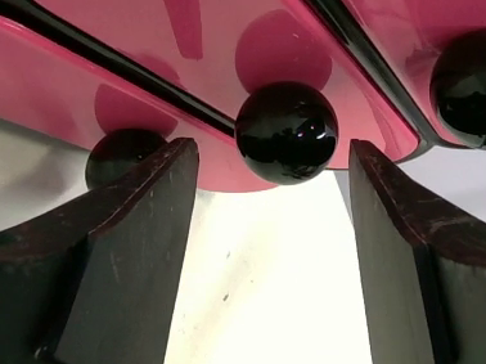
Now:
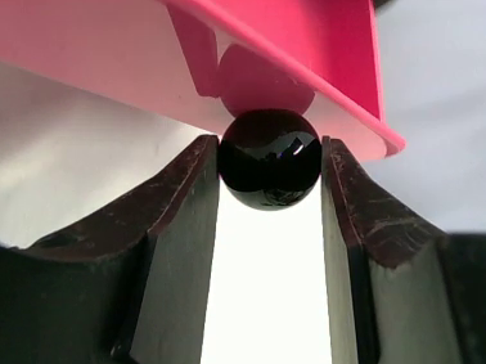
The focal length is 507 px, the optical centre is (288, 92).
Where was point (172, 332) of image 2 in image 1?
on the gripper
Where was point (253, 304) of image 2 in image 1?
out of view
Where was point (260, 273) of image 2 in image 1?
out of view
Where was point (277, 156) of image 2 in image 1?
moved
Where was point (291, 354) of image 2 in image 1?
out of view
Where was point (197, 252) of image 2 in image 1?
on the gripper
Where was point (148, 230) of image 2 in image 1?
on the gripper
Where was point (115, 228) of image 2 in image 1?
on the gripper
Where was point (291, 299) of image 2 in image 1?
out of view
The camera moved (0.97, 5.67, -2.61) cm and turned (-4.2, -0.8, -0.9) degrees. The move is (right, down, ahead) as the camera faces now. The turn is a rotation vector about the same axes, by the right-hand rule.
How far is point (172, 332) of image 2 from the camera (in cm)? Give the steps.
In image 1: it moves with the camera, so can't triangulate
Depth by eye ≈ 9.2 cm
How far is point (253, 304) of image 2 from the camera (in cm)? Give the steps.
In image 1: out of view, so can't triangulate
Depth by eye ≈ 29.0 cm
